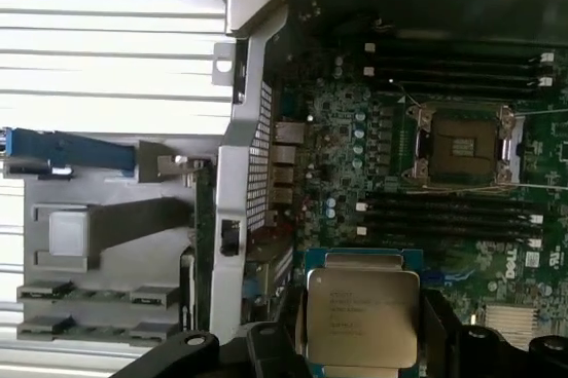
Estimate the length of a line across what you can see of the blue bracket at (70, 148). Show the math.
Real size ≈ 2.1 cm
Opposite edges: (68, 166), (72, 135)
Size in pixels = sqrt((72 - 68)^2 + (166 - 135)^2) = 31 px
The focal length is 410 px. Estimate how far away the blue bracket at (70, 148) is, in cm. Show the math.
Depth = focal length * real size / size in pixels = 410 * 2.1 / 31 = 27.8 cm
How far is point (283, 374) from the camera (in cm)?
8.2
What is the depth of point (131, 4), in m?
0.39
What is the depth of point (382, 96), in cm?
35.8
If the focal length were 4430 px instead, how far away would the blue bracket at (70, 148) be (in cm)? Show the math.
Depth = focal length * real size / size in pixels = 4430 * 2.1 / 31 = 300.1 cm
